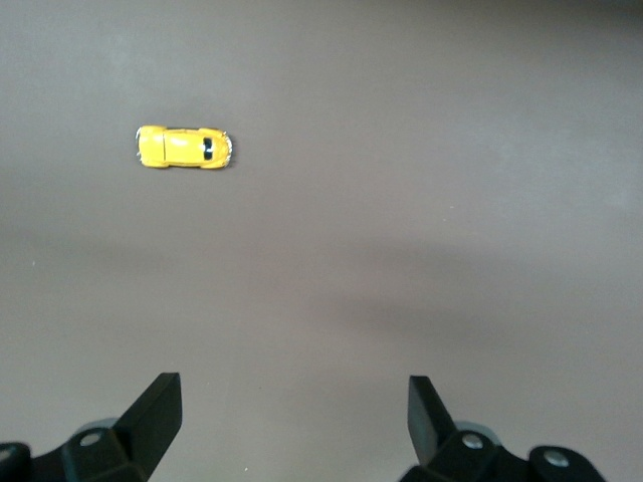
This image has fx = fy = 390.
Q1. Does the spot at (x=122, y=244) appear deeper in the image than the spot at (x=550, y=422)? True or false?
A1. false

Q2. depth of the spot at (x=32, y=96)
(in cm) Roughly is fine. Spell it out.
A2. forty-six centimetres

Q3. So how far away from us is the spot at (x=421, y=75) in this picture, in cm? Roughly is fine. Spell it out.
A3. forty-seven centimetres

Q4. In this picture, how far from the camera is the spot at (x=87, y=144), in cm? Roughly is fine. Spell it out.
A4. forty-seven centimetres

